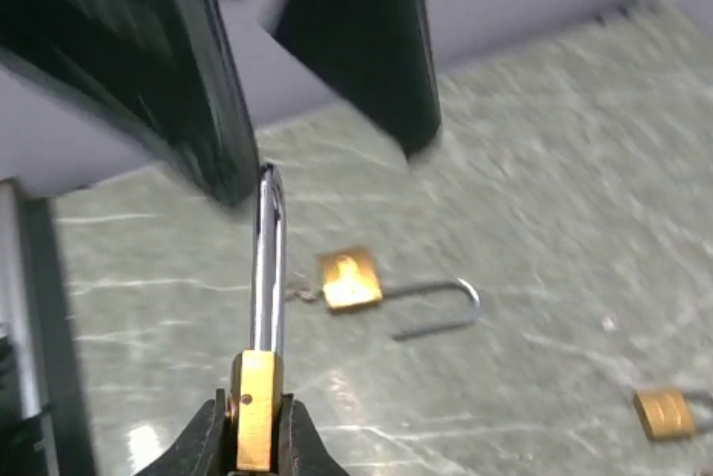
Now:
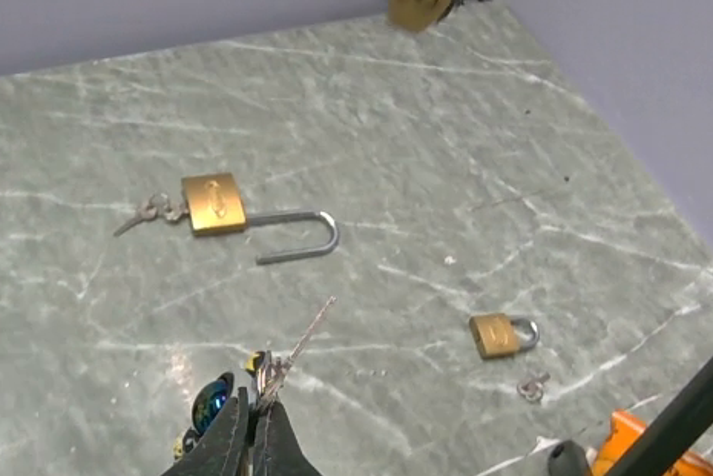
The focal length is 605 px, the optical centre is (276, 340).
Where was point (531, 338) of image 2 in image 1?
[712, 416]
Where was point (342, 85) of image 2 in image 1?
[484, 134]
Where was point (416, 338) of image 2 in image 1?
[569, 417]
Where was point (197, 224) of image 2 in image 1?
[331, 301]
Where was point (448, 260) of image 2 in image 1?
[607, 324]
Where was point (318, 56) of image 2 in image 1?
[456, 104]
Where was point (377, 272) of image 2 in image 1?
[524, 343]
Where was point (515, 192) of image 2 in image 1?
[693, 237]
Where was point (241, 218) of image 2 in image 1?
[376, 292]
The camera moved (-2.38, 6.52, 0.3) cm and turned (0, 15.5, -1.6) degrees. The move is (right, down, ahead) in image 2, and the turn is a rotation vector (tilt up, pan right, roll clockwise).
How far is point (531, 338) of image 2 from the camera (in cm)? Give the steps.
Match in image 1: (712, 416)
Lens distortion: small
With the camera's turn undone = (712, 416) rotated by (0, -15.5, 1.6) degrees = (498, 414)
Parallax in y = 414 - 338 = 76 px
Pixels from centre = 414 - 340 = 74 px
Depth = (focal length * move down - pixels from centre * move ahead) / parallax = (605 * 6.52 - 74 * 0.3) / 76 = (3944.6 - 22.2) / 76 = 3922.4 / 76 = 51.6 cm
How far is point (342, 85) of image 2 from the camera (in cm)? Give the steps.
Match in image 1: (484, 134)
Lens distortion: small
With the camera's turn undone = (484, 134) rotated by (0, -15.5, 1.6) degrees = (318, 148)
Parallax in y = 148 - 85 = 63 px
Pixels from centre = 148 - 340 = -192 px
Depth = (focal length * move down - pixels from centre * move ahead) / parallax = (605 * 6.52 - (-192) * 0.3) / 63 = (3944.6 - (-57.6)) / 63 = 4002.2 / 63 = 63.5 cm
